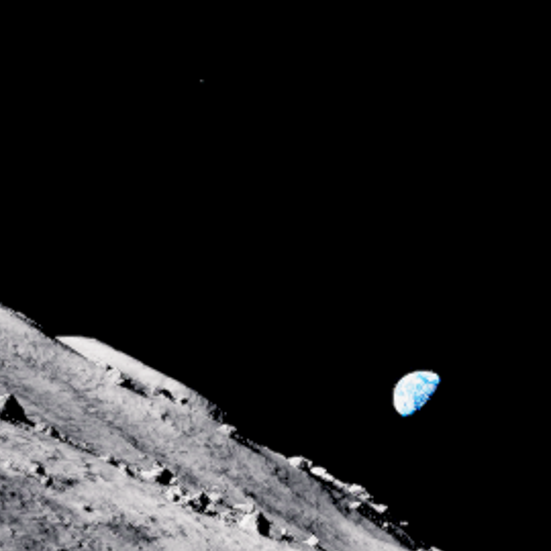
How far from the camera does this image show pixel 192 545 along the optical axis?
2037 centimetres

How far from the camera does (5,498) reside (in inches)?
637

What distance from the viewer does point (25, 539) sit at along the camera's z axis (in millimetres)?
13240

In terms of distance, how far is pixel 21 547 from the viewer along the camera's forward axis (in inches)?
494

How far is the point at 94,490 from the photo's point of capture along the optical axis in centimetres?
2396

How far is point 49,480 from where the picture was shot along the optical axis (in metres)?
20.7

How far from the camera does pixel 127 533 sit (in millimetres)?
18135

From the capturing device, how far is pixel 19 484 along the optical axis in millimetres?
18817

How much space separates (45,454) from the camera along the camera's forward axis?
99.3 ft
